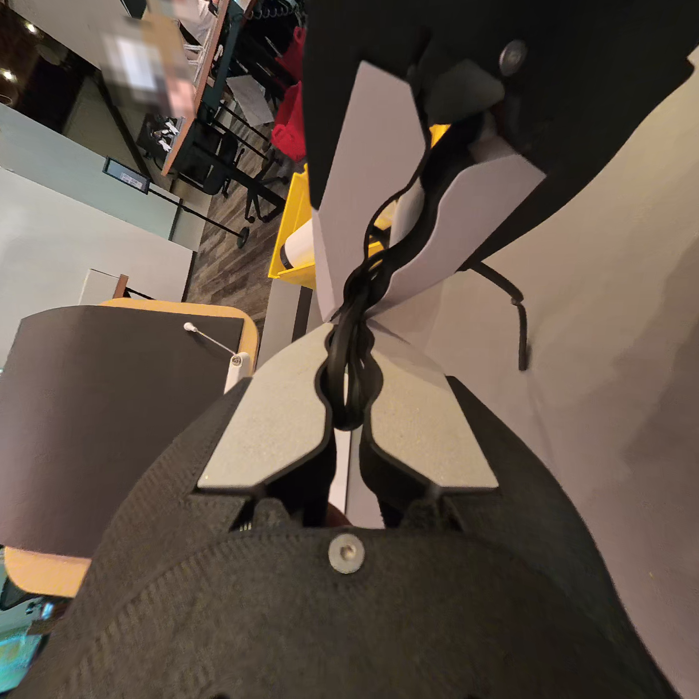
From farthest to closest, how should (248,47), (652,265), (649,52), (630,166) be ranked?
(248,47)
(630,166)
(652,265)
(649,52)

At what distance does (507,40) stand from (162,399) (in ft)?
1.36

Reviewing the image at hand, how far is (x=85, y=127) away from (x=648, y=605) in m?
7.76

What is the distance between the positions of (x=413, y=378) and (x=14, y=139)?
6917 millimetres

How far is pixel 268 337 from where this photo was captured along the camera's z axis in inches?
27.35

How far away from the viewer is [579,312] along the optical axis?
26.7cm

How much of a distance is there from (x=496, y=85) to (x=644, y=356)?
0.850 feet

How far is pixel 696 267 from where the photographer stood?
0.725 ft

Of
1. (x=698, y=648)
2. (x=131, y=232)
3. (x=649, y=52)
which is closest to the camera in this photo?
(x=649, y=52)

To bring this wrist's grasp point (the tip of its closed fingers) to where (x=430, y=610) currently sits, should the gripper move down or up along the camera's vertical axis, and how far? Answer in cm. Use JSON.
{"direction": "down", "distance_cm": 4.8}

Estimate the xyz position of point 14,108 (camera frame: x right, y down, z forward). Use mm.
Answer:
(-5193, -3736, 4549)

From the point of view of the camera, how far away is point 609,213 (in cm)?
26.9

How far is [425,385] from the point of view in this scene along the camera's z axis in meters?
0.09

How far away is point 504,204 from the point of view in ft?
0.32

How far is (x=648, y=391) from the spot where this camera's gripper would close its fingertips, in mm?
246

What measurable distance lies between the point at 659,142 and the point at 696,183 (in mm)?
54

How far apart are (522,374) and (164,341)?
0.42 metres

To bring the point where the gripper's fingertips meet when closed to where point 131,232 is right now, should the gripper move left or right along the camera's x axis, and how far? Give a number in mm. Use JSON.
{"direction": "left", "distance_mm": 2997}

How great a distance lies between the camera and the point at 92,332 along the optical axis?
0.39 metres

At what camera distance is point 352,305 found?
12.8 centimetres

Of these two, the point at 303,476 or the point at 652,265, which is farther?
the point at 652,265

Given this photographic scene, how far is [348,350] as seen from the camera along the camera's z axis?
0.12 metres

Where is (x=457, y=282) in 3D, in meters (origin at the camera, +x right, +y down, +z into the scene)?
(0.135, -0.083, 0.366)

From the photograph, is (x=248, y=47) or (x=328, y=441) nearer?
(x=328, y=441)

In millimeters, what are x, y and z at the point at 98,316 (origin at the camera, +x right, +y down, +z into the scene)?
(-336, -44, 393)

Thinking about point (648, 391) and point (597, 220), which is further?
point (597, 220)

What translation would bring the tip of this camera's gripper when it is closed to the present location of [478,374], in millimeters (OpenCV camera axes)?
(140, 38, 177)
